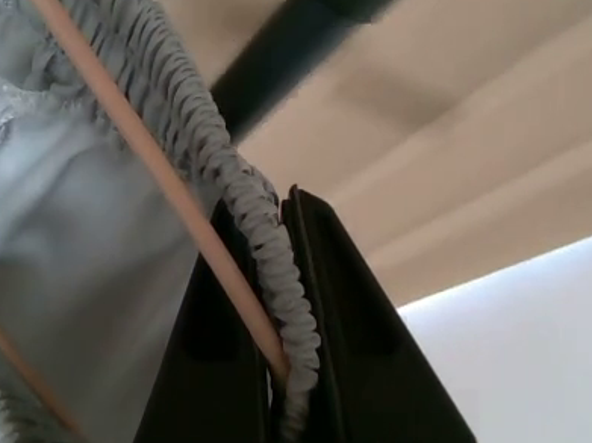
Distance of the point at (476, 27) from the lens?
Close to 526 mm.

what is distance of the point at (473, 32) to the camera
Close to 531 mm.

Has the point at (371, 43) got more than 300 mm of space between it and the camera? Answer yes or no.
Yes.

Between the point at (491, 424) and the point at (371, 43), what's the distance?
Just about 725 mm.

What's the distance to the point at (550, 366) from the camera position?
Around 866 mm.

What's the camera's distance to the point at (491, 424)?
Looks like 925 mm.

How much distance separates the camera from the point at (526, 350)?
893 mm or so.

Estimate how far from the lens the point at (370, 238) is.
Close to 874 mm.

